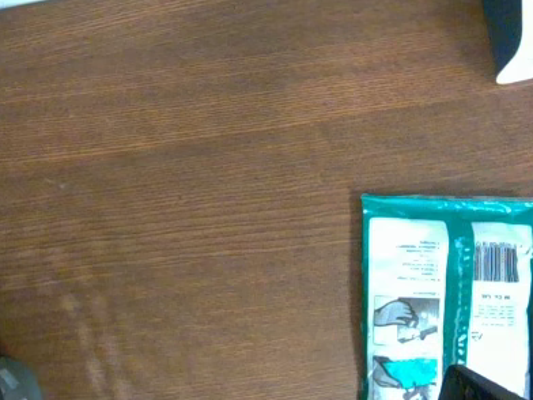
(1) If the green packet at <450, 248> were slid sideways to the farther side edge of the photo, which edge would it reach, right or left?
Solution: left
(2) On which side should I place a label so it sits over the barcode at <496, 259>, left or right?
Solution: right
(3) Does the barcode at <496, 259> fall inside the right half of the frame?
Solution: yes
